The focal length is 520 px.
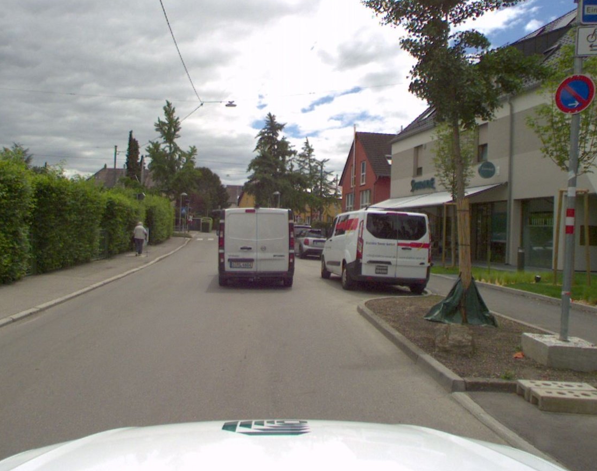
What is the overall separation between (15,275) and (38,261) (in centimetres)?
191

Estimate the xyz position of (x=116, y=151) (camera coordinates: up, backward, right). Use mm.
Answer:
(8084, -49397, -17969)

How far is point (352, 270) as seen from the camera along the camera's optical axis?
40.5ft

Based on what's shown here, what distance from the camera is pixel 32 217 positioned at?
13316 mm

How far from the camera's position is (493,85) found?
8335mm

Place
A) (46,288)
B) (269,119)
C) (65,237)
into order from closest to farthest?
(46,288) < (65,237) < (269,119)

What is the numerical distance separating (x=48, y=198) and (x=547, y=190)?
17143mm

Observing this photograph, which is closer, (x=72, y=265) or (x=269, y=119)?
(x=72, y=265)

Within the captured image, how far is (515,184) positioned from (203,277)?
1380cm

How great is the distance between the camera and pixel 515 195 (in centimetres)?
2181

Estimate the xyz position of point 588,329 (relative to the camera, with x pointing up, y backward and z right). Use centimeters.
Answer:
(-141, -842, 437)

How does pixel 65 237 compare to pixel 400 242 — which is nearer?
pixel 400 242

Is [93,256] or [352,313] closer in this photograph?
[352,313]

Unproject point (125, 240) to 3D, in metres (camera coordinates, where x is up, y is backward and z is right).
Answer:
(-0.19, -22.89, -7.85)

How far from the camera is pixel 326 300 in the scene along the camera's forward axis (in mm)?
10357

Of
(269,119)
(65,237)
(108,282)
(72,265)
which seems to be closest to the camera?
(108,282)

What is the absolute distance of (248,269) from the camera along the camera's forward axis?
39.4ft

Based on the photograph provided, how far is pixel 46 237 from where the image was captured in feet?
44.4

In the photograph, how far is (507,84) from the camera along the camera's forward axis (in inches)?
323

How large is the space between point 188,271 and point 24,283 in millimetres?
5623

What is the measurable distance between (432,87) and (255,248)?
223 inches

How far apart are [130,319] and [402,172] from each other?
26367 millimetres

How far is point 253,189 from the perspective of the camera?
45.7 m
